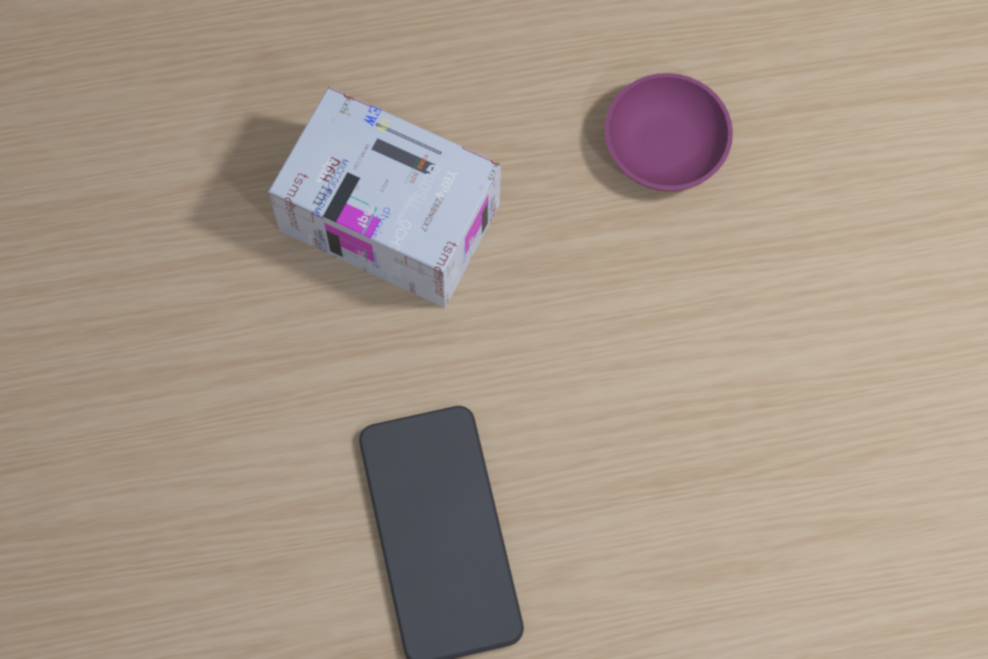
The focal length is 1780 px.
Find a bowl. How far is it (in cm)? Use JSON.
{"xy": [668, 132], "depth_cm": 115.4}
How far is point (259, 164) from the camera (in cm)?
114.8
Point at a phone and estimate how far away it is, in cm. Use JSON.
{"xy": [441, 535], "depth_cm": 106.4}
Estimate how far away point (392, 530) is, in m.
1.064
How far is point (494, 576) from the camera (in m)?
1.056
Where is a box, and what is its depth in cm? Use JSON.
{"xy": [386, 196], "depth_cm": 107.0}
